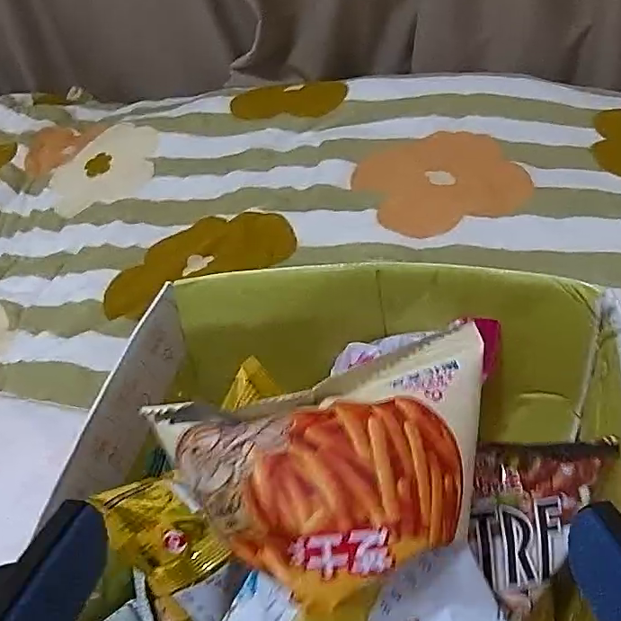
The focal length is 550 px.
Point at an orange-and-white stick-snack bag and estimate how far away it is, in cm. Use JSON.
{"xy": [330, 484], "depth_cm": 14.9}
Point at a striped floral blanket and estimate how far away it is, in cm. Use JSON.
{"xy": [15, 250], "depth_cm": 97.1}
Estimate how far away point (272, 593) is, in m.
0.16
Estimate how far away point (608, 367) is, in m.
0.25
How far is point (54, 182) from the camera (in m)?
1.09
